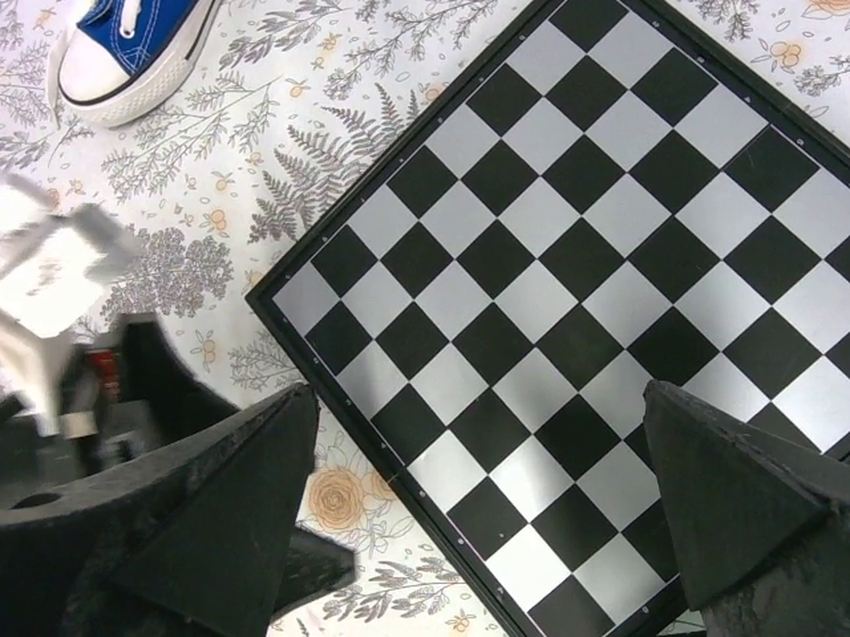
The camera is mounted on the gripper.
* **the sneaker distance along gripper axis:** 12.9 inches
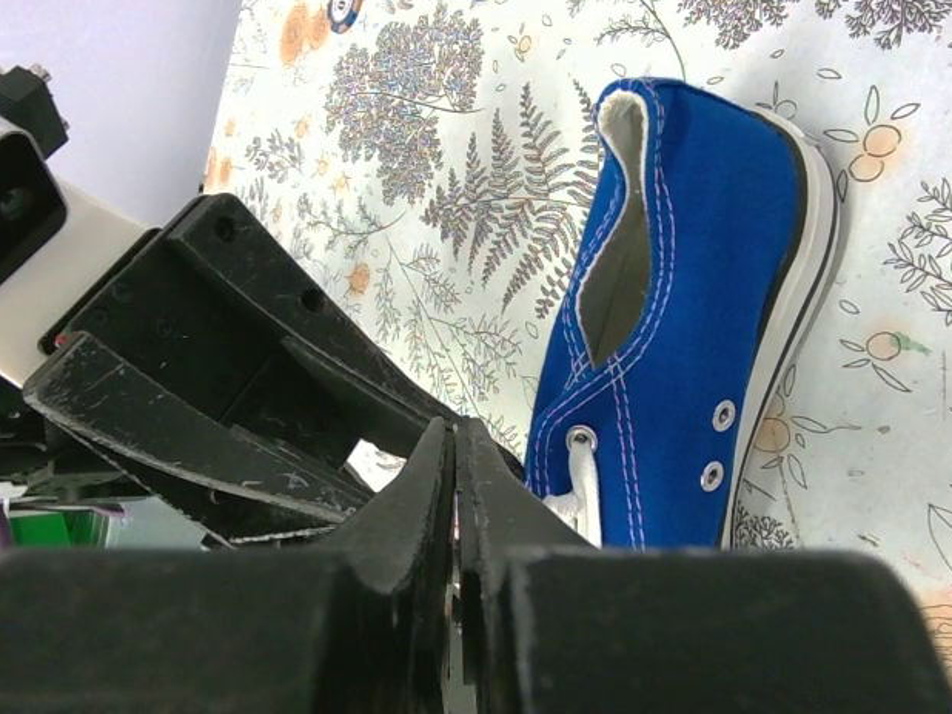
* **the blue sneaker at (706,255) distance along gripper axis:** 1.8 inches
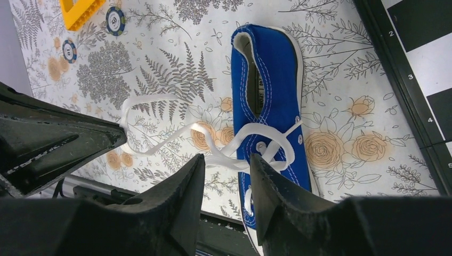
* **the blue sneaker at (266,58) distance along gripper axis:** 2.9 inches
